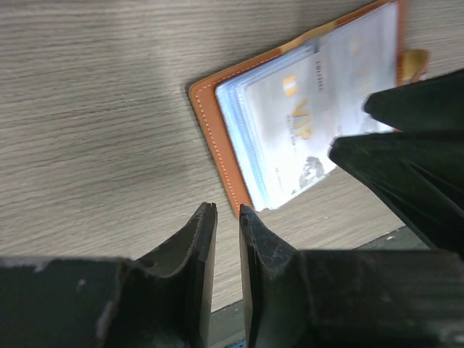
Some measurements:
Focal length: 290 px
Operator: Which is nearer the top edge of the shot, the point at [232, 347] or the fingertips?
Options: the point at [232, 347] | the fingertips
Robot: the fingertips
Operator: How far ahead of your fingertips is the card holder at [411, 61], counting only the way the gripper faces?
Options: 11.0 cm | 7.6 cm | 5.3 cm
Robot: 11.0 cm
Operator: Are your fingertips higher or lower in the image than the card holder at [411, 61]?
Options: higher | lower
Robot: lower
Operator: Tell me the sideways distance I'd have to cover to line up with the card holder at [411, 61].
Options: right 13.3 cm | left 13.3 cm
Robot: right 13.3 cm
